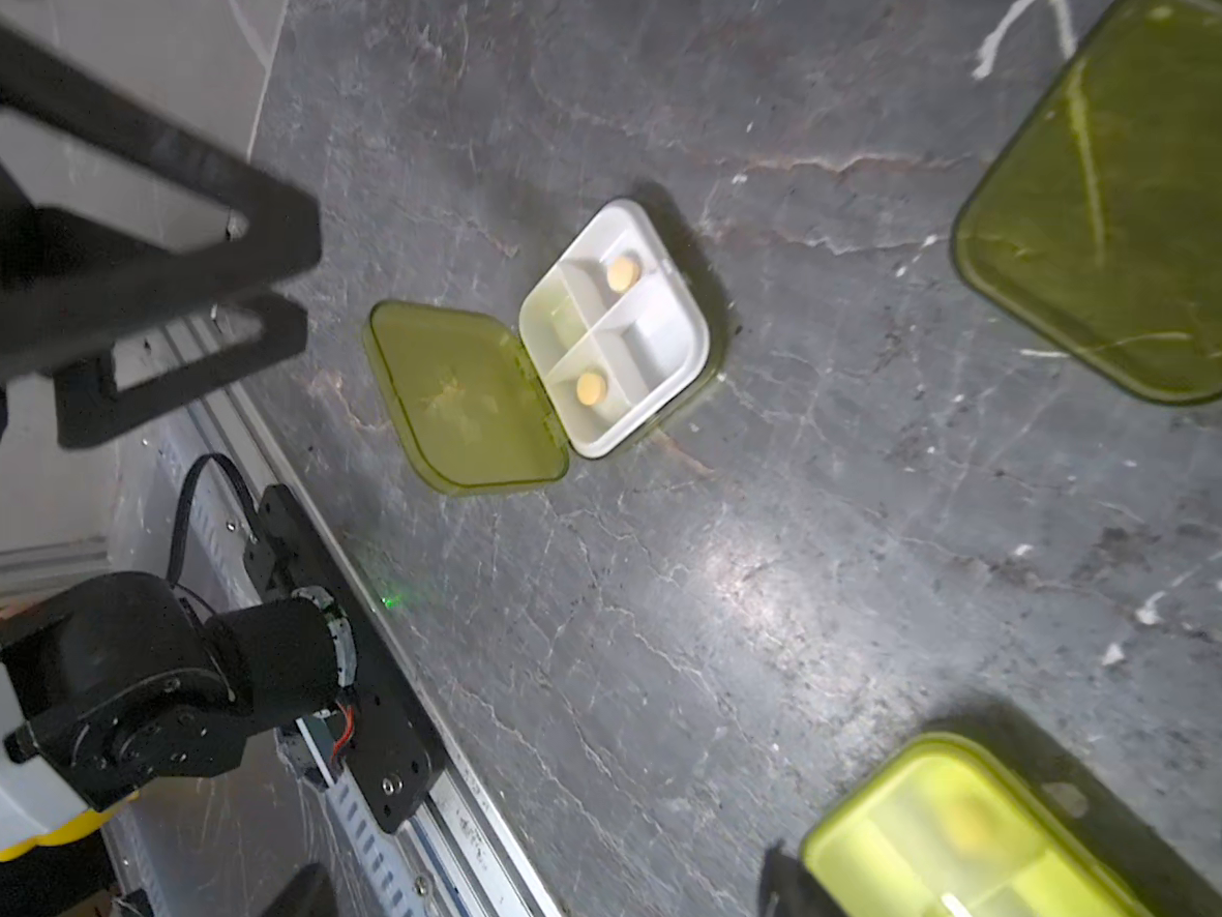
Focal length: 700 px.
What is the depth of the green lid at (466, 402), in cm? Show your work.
True span ≈ 7.1 cm
Opposite edges: (427, 306), (503, 490)
Span in the image = √((503 - 427)² + (490 - 306)²) = 199 px
Depth = focal length × true span / span in the image = 700 × 7.1 / 199 = 25.0 cm
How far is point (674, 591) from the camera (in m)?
0.260
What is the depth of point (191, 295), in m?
0.144
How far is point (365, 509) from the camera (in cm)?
38.5
